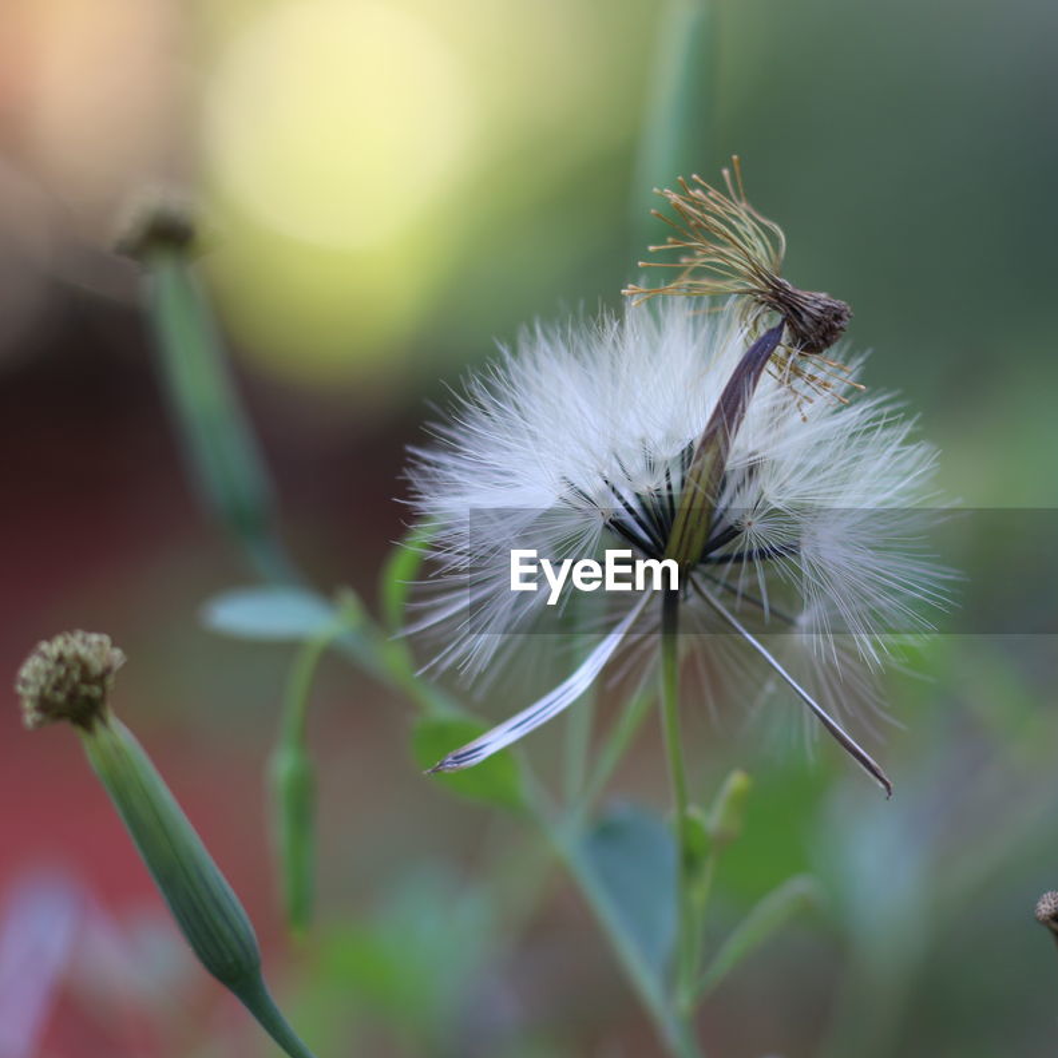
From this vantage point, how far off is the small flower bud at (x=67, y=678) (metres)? That's 0.090 metres.
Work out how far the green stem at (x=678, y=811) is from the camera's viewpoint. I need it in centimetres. 9.9 centimetres.
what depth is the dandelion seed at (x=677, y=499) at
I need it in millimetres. Somewhere near 99 millimetres.
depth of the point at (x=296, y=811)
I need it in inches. It's roughly 4.8 inches from the lens.
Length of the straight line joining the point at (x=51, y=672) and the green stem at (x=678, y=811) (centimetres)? 3.4 centimetres or so.
